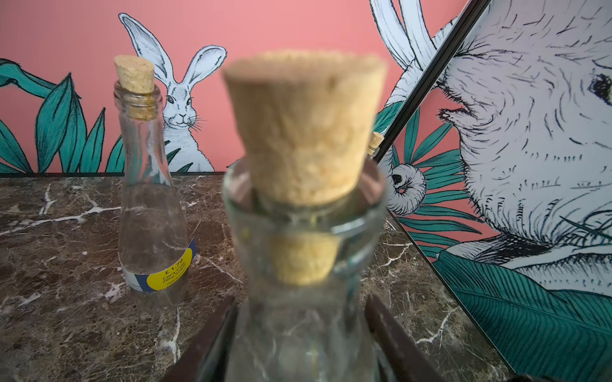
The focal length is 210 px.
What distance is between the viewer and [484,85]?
55.7 cm

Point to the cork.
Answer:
(304, 132)

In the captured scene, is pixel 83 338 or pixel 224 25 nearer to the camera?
pixel 83 338

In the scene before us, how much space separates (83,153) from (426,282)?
2.766 feet

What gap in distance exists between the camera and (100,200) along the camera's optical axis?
417 millimetres

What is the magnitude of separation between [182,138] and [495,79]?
30.81 inches

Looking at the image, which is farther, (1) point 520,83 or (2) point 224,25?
(1) point 520,83

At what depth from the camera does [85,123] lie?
409 mm

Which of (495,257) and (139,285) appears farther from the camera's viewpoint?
(495,257)

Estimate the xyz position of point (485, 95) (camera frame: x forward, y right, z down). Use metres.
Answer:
(0.556, 0.480, -0.219)

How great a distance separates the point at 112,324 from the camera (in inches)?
11.91

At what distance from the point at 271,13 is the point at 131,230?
1.390 feet

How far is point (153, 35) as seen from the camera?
367mm

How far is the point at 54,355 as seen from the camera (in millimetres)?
266

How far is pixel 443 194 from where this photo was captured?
2.128 ft

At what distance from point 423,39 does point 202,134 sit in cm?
63.9

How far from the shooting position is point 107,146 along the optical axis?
45.2 centimetres

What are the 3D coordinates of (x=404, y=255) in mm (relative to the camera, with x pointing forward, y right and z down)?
(603, 294, 186)
